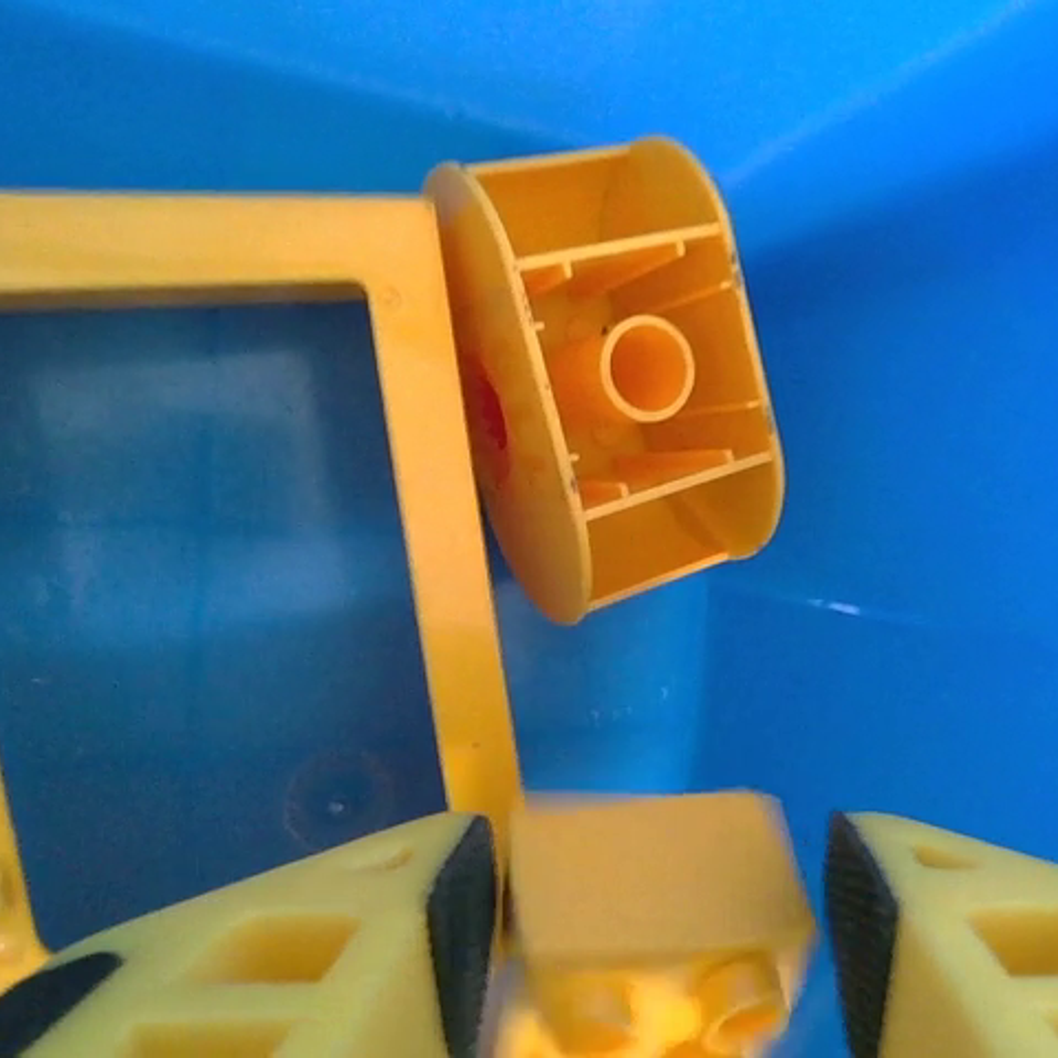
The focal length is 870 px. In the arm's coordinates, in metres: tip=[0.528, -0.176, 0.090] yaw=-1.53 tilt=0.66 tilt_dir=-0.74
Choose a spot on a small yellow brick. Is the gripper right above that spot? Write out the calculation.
Small yellow brick: at (655, 893)
Going straight down, the gripper lands at: (660, 859)
Offset right in the picture ~ -0.003 m
Offset up in the picture ~ -0.001 m
Picture right, in the arm's axes = (cos(yaw), sin(yaw)) = (cos(-1.53), sin(-1.53)) = (0.041, -0.999)
Picture up, in the arm's axes = (-sin(yaw), cos(yaw)) = (0.999, 0.041)
Move = offset right * picture right + offset up * picture up = -0.003 * (0.041, -0.999) + (-0.001) * (0.999, 0.041) = (-0.001, 0.003) m
Goal = tip + move = (0.528, -0.176) + (-0.001, 0.003) = (0.527, -0.173) m
Distance to move = sqrt((-0.001)**2 + 0.003**2) = 0.003 m
Lined up (within 0.02 m)? 0.003 < 0.02, so yes
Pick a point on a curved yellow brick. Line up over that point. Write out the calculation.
Curved yellow brick: at (622, 441)
Going straight down, the gripper lands at: (660, 859)
Offset right in the picture ~ 0.011 m (measured parallel to the ground, though from here the point appears left of the landing spot)
Offset up in the picture ~ 0.049 m
Picture right, in the arm's axes = (cos(yaw), sin(yaw)) = (cos(-1.53), sin(-1.53)) = (0.041, -0.999)
Picture up, in the arm's axes = (-sin(yaw), cos(yaw)) = (0.999, 0.041)
Move = offset right * picture right + offset up * picture up = 0.011 * (0.041, -0.999) + 0.049 * (0.999, 0.041) = (0.049, -0.009) m
Goal = tip + move = (0.528, -0.176) + (0.049, -0.009) = (0.577, -0.185) m
Distance to move = sqrt(0.049**2 + (-0.009)**2) = 0.050 m
Already lined up (within 0.02 m)? 0.050 >= 0.02, so no
